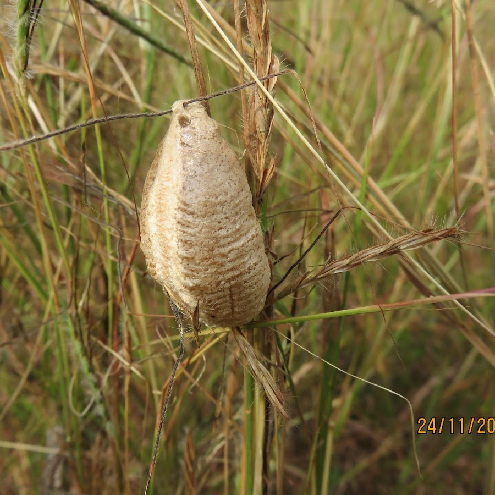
the praying mantis egg case_width: 0.7 inches
the thin dark stem seen at 305,252 end-to-end length: 0.8 inches
sensor-to-thin dark stem seen at 305,252 distance: 5.1 inches
real length of the praying mantis egg case: 1.5 inches
